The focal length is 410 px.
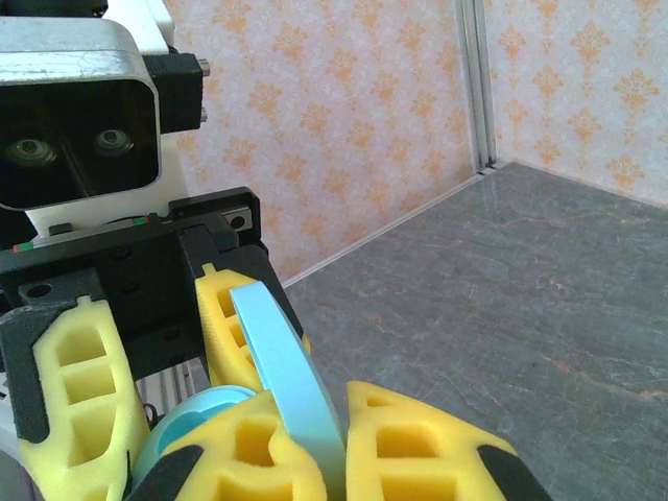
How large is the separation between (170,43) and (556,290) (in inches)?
21.03

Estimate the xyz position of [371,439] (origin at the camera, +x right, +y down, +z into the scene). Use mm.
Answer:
(5, 31, 65)

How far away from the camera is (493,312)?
1.736ft

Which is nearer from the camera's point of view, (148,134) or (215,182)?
(148,134)

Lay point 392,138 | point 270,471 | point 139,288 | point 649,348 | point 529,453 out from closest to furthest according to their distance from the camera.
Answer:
point 270,471 < point 139,288 < point 529,453 < point 649,348 < point 392,138

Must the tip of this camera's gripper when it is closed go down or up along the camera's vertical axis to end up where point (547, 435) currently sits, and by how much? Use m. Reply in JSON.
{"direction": "down", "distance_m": 0.147}

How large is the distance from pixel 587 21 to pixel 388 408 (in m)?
0.70

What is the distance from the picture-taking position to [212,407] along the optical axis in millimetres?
108

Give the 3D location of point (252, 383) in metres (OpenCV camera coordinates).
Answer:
(-0.025, 0.039, 0.117)

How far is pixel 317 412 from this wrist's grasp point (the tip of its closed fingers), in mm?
23

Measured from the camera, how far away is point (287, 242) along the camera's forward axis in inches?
30.48

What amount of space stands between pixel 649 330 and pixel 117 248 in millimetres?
526

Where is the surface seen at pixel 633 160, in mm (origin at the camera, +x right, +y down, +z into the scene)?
(441, -130, 604)

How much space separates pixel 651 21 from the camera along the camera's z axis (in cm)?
50.5

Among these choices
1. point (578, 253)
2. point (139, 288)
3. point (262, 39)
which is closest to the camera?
point (139, 288)

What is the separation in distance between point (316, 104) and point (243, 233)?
568 millimetres

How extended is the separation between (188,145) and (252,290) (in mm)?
596

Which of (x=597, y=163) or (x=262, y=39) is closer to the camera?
(x=262, y=39)

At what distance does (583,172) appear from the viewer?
0.69m

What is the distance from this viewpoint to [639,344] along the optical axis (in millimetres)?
434

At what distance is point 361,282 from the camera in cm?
65.7

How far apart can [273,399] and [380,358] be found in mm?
465

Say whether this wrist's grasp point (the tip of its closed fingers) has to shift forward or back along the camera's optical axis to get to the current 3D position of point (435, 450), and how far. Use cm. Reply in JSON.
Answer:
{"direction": "back", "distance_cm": 2.4}

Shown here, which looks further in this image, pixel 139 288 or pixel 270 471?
pixel 139 288

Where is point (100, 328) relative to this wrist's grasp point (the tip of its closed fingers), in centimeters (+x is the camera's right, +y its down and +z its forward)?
(-6.6, -1.3, 1.9)

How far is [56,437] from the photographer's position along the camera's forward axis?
95 mm

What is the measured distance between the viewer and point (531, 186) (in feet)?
2.39
